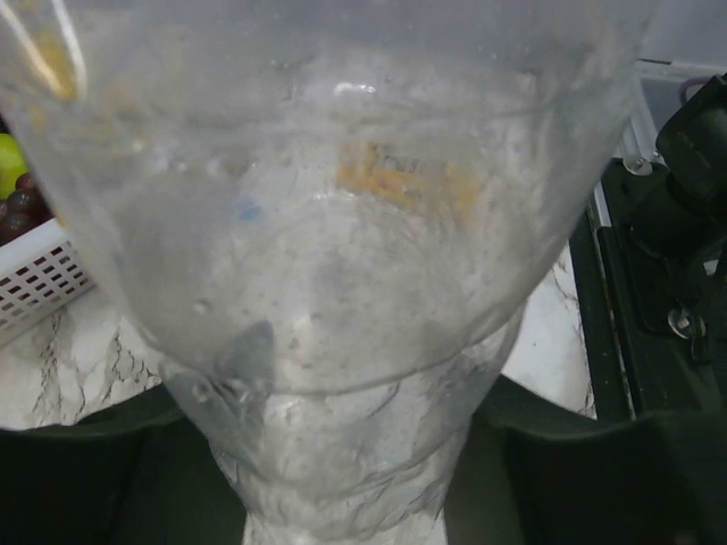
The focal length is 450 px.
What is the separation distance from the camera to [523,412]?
76 mm

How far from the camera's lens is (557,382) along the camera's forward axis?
1.091 ft

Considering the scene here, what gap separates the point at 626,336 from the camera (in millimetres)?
361

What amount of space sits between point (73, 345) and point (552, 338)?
14.14 inches

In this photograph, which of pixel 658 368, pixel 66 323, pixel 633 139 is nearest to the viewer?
pixel 66 323

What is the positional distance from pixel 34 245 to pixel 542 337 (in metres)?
0.344

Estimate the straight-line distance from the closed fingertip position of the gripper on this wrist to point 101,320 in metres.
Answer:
0.260

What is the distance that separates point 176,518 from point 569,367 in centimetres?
32.7

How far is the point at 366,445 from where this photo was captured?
6.3 cm

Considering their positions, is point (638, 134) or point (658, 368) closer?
point (658, 368)

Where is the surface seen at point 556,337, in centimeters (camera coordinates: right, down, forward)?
(15.1, 4.8, 35.2)

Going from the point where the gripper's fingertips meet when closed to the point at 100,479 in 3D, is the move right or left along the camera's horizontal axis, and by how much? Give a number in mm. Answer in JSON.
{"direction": "left", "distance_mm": 26}

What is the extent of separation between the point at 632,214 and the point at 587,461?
437mm

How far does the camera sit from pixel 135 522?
66mm

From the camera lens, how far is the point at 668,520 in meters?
0.035

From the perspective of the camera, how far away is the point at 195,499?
3.27 inches

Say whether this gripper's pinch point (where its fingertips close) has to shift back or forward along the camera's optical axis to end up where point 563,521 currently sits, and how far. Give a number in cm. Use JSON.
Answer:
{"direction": "back", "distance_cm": 9.7}

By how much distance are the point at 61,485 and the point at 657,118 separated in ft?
2.077

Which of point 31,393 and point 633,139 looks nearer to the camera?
point 31,393

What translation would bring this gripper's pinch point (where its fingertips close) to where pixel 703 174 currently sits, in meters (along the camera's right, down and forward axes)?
(0.245, -0.092, 0.163)

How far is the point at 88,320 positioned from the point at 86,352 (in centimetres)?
2.6

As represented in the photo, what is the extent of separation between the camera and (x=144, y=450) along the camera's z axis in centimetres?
6.4

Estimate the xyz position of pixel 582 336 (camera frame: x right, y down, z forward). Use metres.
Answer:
(0.173, 0.047, 0.355)

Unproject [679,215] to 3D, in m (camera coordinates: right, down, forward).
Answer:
(0.254, -0.051, 0.357)

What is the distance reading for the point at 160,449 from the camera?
69 mm

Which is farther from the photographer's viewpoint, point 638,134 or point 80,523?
point 638,134

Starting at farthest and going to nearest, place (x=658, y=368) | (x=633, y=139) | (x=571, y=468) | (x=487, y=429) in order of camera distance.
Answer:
1. (x=633, y=139)
2. (x=658, y=368)
3. (x=487, y=429)
4. (x=571, y=468)
